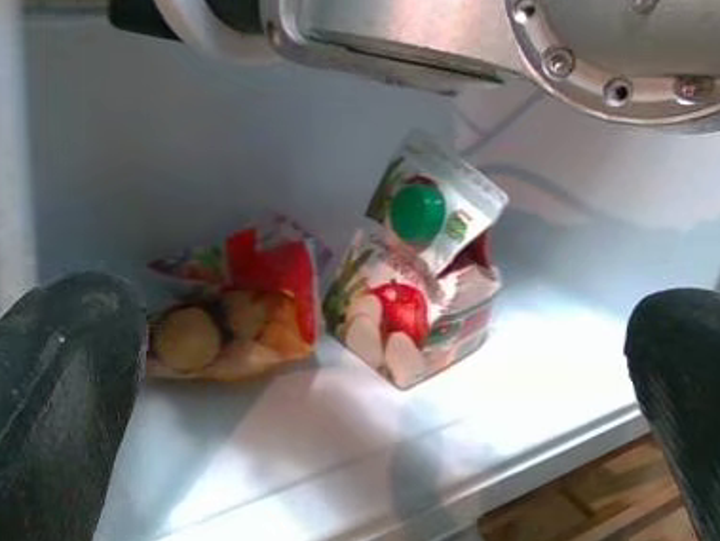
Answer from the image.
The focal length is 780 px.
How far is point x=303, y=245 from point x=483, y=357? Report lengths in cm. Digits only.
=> 12.7
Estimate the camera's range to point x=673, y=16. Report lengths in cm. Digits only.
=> 12.3
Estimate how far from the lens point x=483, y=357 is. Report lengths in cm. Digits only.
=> 42.4
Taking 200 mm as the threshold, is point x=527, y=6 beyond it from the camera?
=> no
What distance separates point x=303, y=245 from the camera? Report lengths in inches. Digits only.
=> 14.3
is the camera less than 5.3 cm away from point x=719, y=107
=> no
